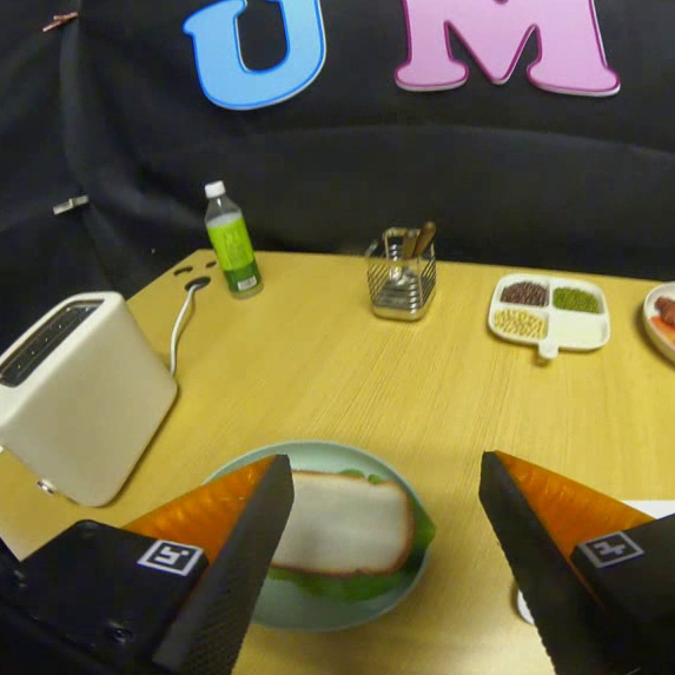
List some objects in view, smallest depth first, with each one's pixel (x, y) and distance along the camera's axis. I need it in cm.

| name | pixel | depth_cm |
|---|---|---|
| sandwich | [350, 535] | 23.9 |
| white divided tray | [564, 329] | 44.4 |
| metal wire basket | [399, 288] | 50.5 |
| green plastic bottle | [225, 223] | 53.3 |

